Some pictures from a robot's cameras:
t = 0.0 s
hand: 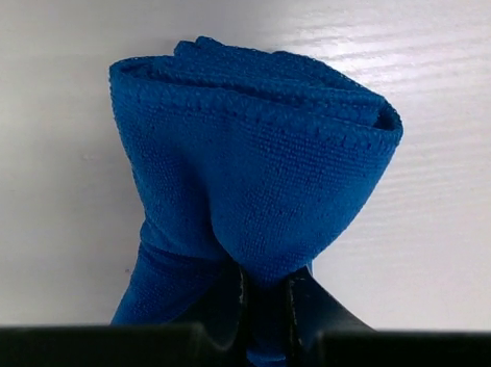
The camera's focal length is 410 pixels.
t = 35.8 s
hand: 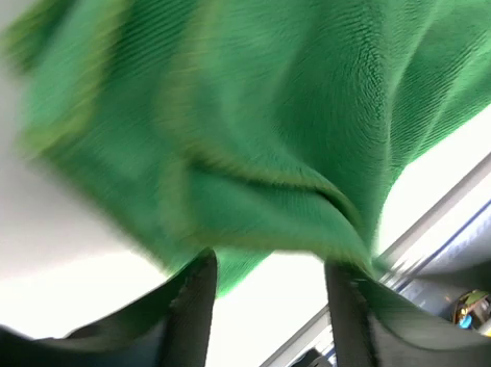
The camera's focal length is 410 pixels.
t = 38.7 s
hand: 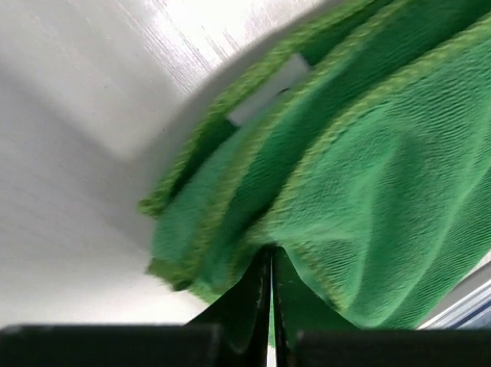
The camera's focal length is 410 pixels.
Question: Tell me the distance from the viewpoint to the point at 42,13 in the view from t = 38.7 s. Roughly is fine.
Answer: 8 cm.

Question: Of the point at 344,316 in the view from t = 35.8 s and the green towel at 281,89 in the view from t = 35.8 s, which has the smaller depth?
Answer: The point at 344,316 in the view from t = 35.8 s.

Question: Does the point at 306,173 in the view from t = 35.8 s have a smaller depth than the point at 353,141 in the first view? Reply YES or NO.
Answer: NO.

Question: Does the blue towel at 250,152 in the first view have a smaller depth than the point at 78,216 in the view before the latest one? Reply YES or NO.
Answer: YES.

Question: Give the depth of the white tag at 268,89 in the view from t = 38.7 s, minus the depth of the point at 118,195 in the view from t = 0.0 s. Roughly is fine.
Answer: -6 cm.

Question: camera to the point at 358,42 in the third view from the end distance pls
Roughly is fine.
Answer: 16 cm.

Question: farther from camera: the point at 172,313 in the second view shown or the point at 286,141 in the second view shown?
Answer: The point at 286,141 in the second view shown.

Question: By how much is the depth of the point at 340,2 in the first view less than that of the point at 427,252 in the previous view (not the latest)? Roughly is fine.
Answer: 22 cm.

